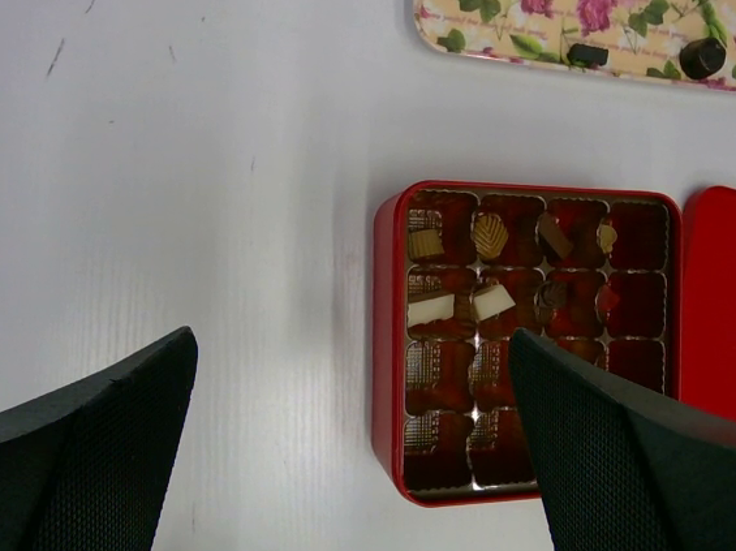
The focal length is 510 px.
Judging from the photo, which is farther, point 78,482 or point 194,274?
point 194,274

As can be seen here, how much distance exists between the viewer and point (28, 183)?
0.946ft

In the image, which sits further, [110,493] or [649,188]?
[649,188]

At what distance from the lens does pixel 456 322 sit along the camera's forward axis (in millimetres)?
323

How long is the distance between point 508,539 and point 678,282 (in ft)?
0.677

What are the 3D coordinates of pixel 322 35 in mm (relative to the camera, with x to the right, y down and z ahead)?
(-29, -152, 325)

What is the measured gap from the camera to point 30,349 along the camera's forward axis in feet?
0.945

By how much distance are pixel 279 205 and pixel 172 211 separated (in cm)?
6.4

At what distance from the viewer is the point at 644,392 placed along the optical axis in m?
0.096

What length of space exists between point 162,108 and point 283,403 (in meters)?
0.193

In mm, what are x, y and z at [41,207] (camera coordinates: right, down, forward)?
(-188, -39, 290)

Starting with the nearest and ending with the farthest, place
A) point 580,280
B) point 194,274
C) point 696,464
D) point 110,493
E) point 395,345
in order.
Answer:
point 696,464 → point 110,493 → point 395,345 → point 194,274 → point 580,280

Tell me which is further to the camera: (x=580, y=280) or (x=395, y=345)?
(x=580, y=280)

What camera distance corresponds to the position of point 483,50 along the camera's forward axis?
13.62 inches

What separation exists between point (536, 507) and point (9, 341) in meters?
0.353

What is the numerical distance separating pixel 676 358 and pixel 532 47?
8.90 inches

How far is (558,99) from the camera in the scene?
36.0 centimetres

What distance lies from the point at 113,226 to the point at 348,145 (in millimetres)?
150

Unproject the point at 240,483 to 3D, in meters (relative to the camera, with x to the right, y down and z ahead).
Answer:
(-0.079, 0.129, 0.314)

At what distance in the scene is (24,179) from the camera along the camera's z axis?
28.8 centimetres

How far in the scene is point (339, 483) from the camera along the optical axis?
0.327 m

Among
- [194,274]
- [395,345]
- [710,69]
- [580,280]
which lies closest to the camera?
[395,345]

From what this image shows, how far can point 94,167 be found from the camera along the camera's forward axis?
0.296 metres
